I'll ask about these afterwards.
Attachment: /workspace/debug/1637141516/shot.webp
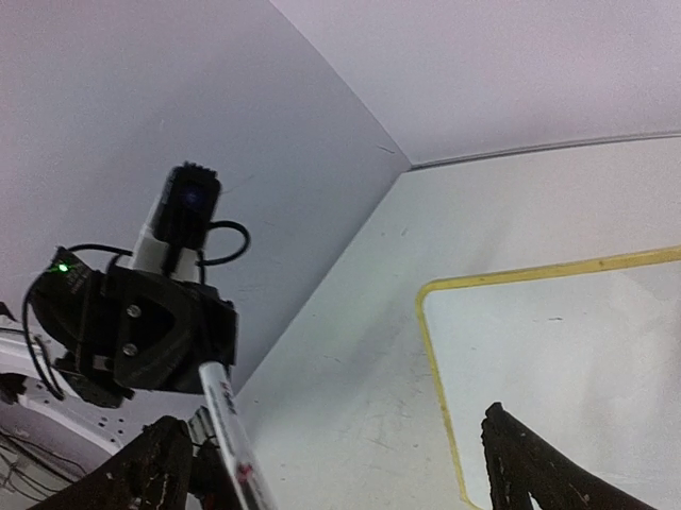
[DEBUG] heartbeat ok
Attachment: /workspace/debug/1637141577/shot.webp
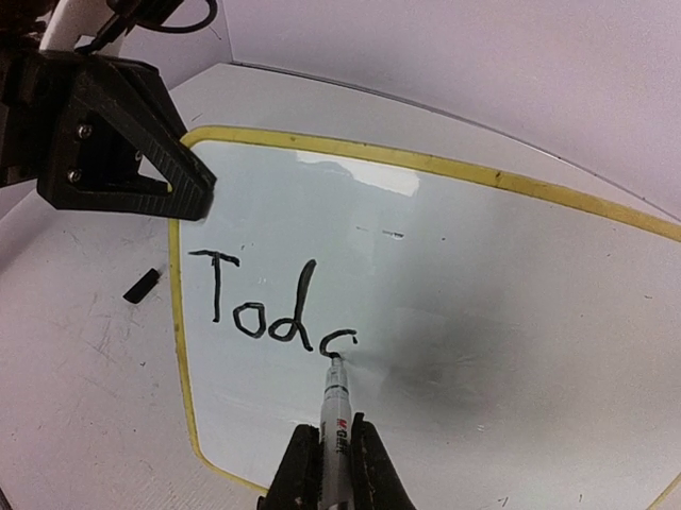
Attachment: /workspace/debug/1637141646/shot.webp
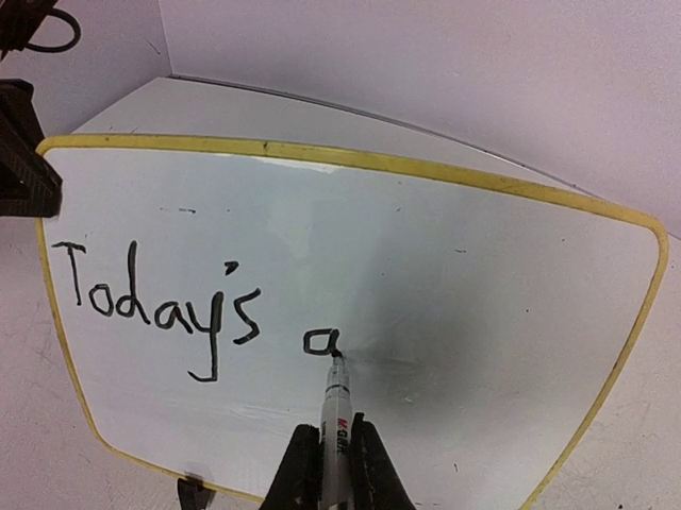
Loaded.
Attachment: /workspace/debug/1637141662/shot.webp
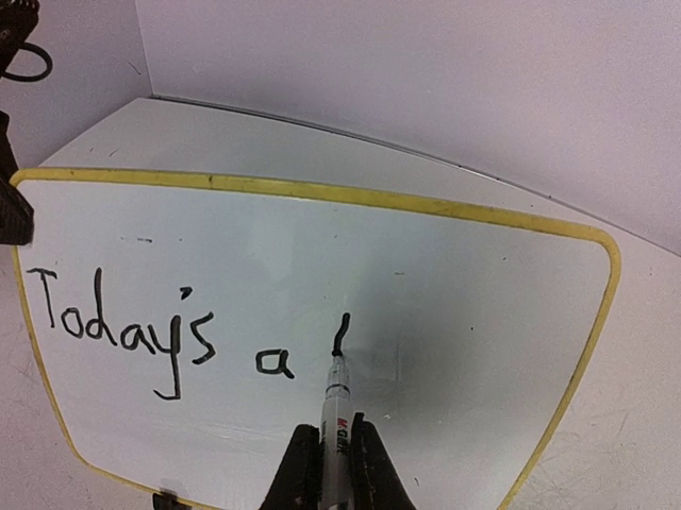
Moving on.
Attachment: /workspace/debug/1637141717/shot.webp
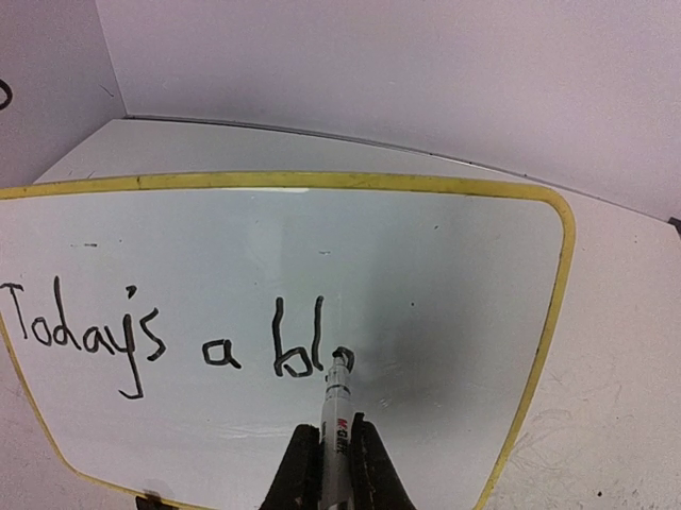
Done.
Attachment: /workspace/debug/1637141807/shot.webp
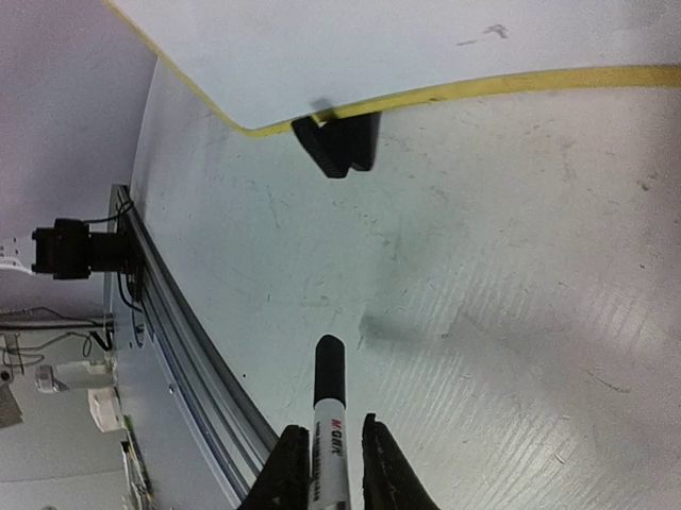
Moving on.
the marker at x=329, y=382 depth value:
12.4 centimetres
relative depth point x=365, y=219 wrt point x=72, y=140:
-36.5 centimetres
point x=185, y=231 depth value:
35.4 centimetres
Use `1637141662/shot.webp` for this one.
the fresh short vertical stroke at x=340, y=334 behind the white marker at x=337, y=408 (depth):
3.6 centimetres
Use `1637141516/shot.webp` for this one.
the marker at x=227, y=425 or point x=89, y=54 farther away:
point x=89, y=54
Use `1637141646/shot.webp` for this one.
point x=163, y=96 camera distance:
61.5 centimetres
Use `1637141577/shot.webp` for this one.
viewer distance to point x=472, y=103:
51.7 centimetres
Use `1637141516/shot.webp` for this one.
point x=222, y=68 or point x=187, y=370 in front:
point x=187, y=370
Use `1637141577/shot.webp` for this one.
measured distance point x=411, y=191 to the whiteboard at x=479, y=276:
3.8 centimetres
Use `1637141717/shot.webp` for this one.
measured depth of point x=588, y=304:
32.4 centimetres
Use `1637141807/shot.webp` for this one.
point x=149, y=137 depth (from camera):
52.8 centimetres
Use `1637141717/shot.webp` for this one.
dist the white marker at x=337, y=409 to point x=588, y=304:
35.1 centimetres
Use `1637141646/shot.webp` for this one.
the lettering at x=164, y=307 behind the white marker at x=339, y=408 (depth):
4.3 centimetres
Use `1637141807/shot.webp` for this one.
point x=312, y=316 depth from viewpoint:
19.5 centimetres
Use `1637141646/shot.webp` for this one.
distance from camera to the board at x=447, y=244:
12.5 centimetres
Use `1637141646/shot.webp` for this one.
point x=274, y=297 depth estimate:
14.0 centimetres
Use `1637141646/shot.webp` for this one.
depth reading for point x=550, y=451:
15.5 centimetres
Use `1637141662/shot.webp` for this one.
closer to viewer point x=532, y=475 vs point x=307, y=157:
point x=532, y=475
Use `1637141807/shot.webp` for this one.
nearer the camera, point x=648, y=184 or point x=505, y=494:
point x=648, y=184
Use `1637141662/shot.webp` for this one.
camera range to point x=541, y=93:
41.2 centimetres
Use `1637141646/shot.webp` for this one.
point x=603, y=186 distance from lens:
45.7 centimetres
